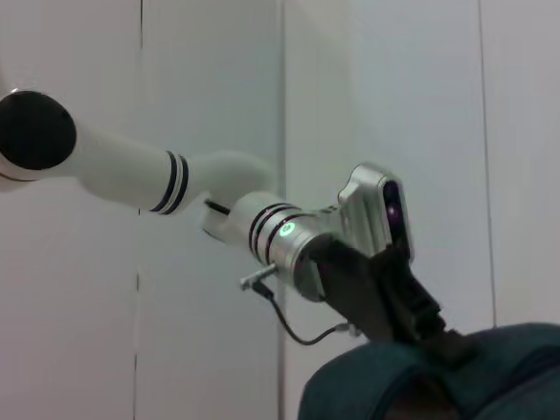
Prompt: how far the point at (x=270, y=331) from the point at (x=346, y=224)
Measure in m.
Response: Roughly 1.01 m in a straight line.

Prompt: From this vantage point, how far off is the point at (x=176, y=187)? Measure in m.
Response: 0.51 m, roughly.

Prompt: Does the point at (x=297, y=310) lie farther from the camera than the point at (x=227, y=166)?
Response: Yes

